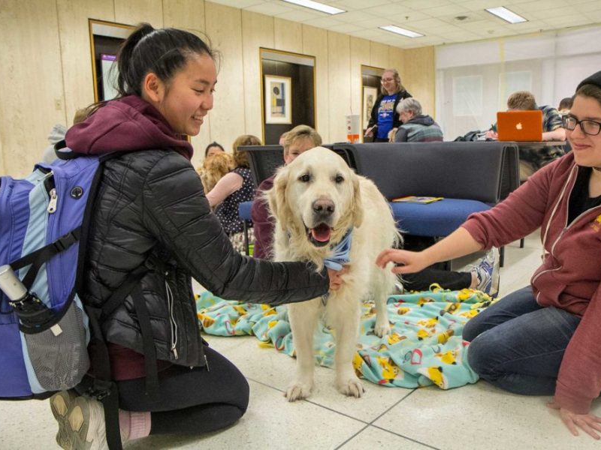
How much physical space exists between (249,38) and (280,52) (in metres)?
0.78

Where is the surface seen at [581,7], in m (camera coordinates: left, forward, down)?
(-5.23, 9.23, -4.06)

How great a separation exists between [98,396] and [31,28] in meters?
6.20

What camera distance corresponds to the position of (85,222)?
1266 mm

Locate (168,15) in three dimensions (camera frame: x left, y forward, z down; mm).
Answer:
(1991, 7611, -3174)

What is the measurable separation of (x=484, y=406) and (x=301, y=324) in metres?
0.70

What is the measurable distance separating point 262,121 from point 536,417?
8.01m

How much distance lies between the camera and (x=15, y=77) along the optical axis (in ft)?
19.9

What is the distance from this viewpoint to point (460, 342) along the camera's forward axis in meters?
2.19

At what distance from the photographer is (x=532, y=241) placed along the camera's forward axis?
4.84m

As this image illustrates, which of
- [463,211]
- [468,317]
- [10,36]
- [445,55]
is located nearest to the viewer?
[468,317]

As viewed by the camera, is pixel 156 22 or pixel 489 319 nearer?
pixel 489 319

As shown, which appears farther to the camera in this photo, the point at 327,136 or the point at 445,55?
the point at 445,55

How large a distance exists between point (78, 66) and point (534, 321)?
6.59 meters

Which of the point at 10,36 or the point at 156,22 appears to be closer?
the point at 10,36

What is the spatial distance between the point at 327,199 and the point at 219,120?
6.98 meters

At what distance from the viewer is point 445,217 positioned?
3230 millimetres

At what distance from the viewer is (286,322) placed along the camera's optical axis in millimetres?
2449

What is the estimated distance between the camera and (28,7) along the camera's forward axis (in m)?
6.10

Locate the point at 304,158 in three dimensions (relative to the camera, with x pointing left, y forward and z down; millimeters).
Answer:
(-15, 1814, -241)

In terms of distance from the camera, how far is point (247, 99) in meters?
8.77

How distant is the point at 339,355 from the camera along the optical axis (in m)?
1.93

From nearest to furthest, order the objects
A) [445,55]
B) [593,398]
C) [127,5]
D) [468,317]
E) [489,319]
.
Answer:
[593,398]
[489,319]
[468,317]
[127,5]
[445,55]
